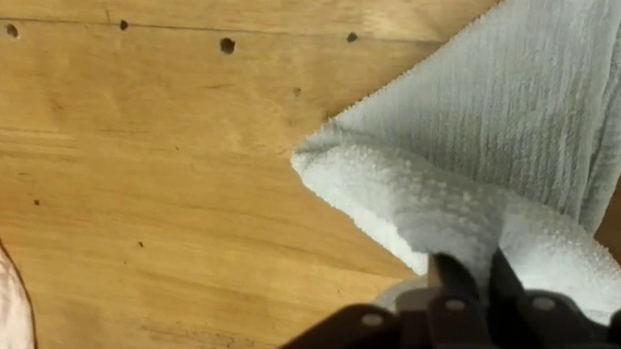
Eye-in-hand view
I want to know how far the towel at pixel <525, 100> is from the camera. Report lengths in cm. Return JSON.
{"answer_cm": 28.8}
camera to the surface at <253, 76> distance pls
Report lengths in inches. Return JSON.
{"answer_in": 14.0}
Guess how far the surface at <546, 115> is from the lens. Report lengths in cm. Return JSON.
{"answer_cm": 28.8}
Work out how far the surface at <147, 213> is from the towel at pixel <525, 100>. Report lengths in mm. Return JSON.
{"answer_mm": 277}
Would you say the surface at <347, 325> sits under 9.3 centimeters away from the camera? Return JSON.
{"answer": false}
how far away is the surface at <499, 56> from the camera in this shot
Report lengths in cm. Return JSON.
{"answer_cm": 28.4}
